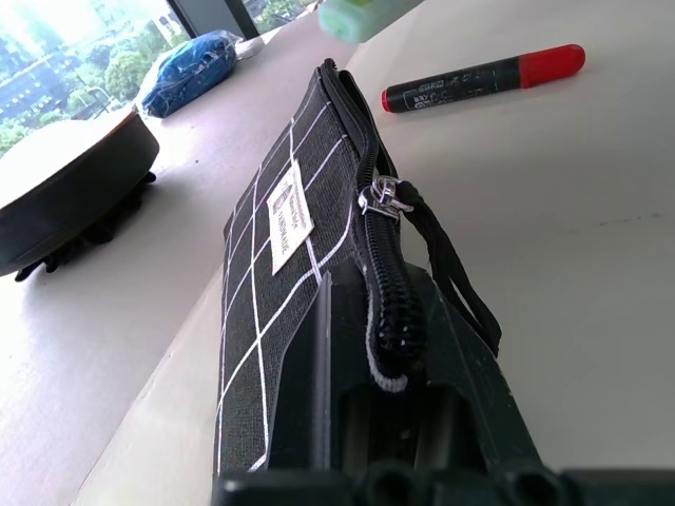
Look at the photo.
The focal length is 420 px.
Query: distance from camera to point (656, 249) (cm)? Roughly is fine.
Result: about 14 cm
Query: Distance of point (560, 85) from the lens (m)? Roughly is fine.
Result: about 0.23 m
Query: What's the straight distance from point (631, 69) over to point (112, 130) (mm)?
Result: about 355 mm
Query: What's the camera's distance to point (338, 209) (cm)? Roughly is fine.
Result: about 13 cm
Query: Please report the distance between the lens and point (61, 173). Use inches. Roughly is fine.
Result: about 12 in
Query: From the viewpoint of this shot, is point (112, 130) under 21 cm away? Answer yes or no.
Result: no
